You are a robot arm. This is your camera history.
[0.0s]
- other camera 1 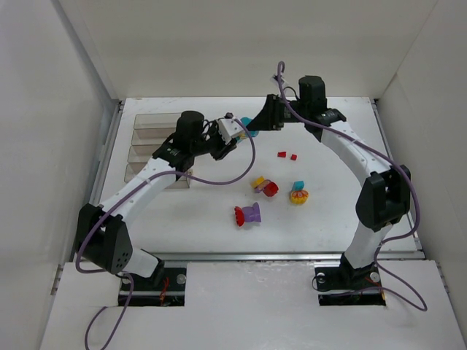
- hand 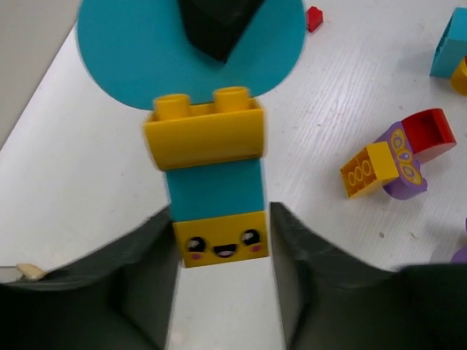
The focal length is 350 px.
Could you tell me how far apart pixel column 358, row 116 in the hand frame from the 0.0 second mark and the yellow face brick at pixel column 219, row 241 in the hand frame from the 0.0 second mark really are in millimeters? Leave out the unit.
285

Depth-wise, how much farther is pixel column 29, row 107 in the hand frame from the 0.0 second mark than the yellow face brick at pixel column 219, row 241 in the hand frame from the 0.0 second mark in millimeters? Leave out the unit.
369

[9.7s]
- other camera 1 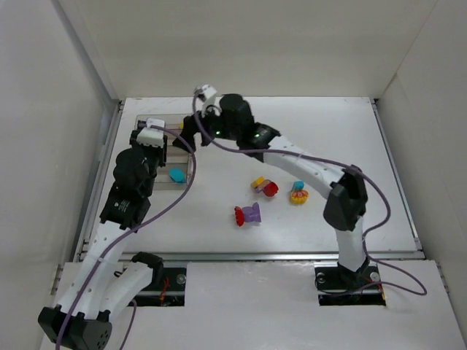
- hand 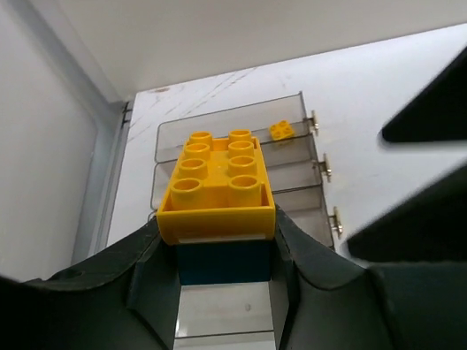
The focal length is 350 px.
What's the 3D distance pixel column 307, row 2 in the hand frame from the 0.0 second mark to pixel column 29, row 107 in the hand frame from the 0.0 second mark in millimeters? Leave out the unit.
400

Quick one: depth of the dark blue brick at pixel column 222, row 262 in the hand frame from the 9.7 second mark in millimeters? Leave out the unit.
108

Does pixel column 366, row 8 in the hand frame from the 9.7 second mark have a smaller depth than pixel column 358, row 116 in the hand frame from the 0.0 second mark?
No

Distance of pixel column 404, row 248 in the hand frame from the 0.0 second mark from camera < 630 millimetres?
Yes

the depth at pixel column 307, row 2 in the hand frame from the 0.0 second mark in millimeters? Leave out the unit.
402

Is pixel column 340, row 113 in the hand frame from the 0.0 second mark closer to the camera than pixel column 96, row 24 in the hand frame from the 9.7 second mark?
Yes

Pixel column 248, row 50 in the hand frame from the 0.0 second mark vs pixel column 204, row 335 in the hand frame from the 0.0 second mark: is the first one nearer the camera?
Yes

